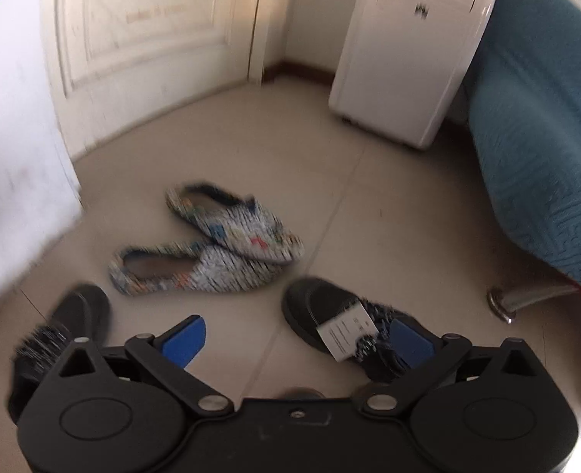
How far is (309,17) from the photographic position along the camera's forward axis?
86.9 cm

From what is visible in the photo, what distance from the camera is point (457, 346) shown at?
7.9 cm

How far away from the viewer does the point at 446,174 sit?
0.813m

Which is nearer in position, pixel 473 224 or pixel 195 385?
pixel 195 385

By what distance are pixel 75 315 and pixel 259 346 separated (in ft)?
0.877

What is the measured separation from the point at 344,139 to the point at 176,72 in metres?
0.538

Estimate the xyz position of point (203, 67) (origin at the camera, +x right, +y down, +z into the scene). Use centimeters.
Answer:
(-26.9, -52.1, 74.8)

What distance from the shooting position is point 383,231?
0.586 m

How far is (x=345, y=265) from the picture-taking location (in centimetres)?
51.3

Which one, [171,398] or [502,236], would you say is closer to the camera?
[171,398]

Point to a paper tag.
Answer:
[346,332]

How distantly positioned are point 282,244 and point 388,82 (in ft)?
1.858

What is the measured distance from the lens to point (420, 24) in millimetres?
519

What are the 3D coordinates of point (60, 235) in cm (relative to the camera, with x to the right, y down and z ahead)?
(-42.6, -0.9, 40.4)

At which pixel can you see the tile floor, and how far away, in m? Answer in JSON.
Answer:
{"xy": [368, 203], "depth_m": 0.639}

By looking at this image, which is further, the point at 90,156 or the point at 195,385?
the point at 90,156

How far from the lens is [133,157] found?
62.5cm

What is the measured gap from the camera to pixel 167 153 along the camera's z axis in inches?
25.52

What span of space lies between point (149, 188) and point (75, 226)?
186 mm
